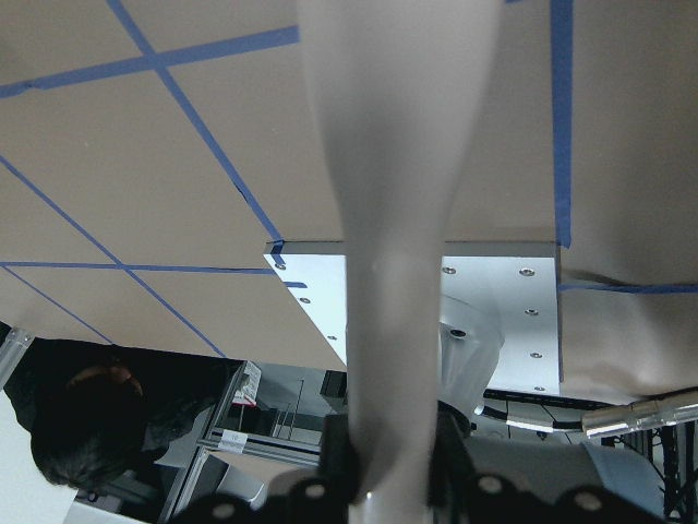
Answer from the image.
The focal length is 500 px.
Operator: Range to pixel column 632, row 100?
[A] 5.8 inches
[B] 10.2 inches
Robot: B
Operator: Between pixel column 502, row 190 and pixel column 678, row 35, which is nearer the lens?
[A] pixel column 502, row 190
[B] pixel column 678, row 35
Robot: B
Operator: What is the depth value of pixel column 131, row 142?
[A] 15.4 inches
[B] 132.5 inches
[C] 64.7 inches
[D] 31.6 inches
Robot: A
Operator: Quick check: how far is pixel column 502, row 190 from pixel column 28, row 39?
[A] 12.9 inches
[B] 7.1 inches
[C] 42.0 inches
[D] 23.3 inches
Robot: A
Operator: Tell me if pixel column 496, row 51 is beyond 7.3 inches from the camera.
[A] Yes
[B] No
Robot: A
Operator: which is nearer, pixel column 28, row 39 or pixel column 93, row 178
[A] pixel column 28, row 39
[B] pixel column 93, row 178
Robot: A
